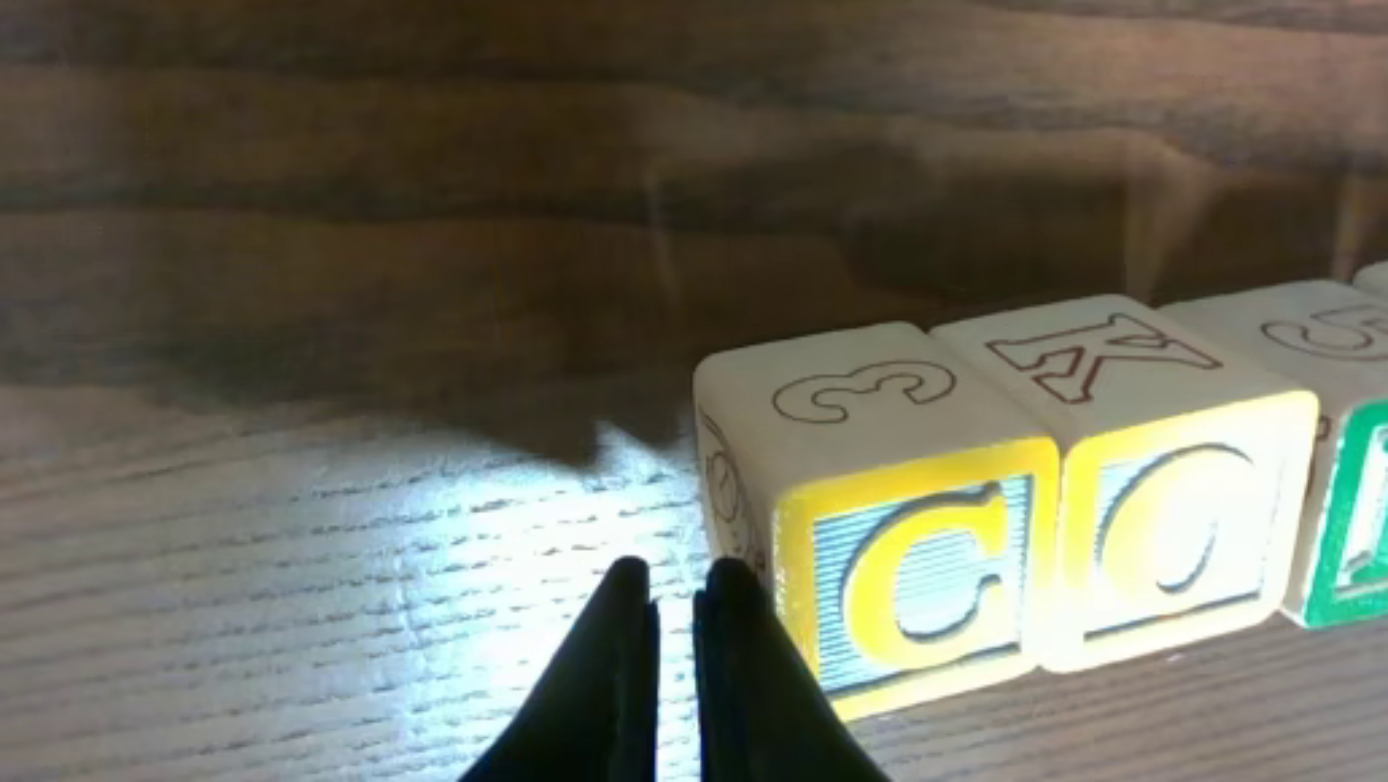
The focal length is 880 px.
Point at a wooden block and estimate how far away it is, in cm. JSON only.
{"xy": [1181, 427], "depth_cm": 8.7}
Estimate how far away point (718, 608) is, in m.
0.081
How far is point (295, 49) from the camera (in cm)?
8.6
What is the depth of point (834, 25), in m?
0.096
